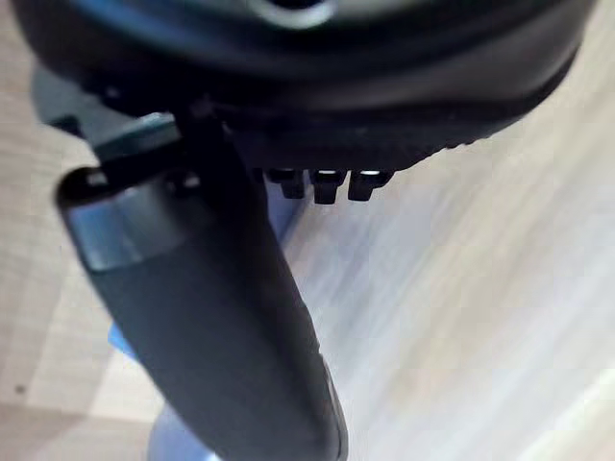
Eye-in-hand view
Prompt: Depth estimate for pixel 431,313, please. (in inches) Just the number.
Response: 6.4

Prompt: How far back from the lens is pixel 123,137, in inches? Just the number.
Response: 1.9

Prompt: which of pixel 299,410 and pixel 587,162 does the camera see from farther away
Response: pixel 587,162

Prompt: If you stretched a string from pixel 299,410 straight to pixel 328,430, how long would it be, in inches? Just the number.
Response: 0.7

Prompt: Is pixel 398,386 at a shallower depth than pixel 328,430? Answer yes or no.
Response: No

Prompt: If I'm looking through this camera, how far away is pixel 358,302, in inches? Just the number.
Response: 8.2

